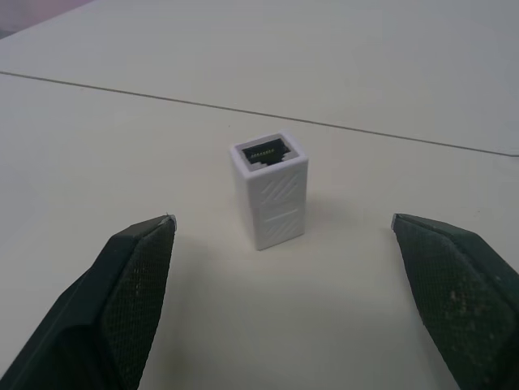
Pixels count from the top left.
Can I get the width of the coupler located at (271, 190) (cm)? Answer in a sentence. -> The coupler located at (271, 190) is approximately 1.9 cm in width.
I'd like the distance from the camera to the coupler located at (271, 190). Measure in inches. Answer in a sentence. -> From where the picture was taken, the coupler located at (271, 190) is about 3.8 in away.
